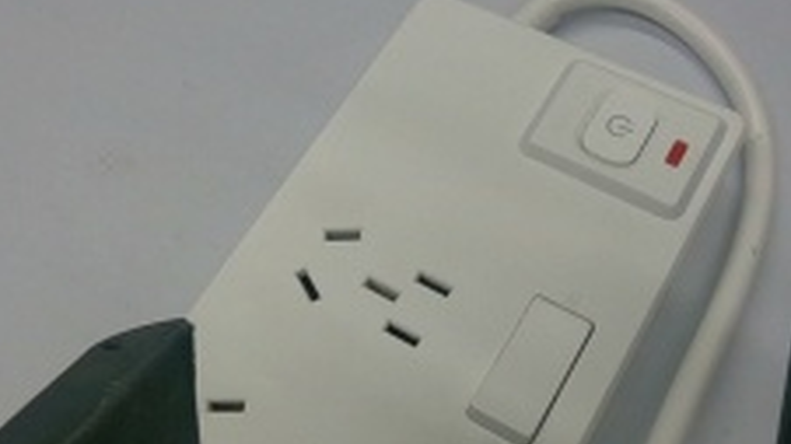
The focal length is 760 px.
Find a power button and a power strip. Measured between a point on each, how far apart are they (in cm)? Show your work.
Power button: at (624, 120), depth: about 16.7 cm
Power strip: at (421, 312), depth: about 15.7 cm
Gap in the image plane: about 6.1 cm
Depth gap = 16.7 - 15.7 = 1.0 cm
Straight-line distance = sqrt(gap in the image plane^2 + depth gap^2) = sqrt(6.1^2 + 1.0^2) = 6.2 cm
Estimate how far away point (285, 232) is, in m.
0.17
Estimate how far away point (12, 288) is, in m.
0.20
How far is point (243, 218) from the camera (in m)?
0.20
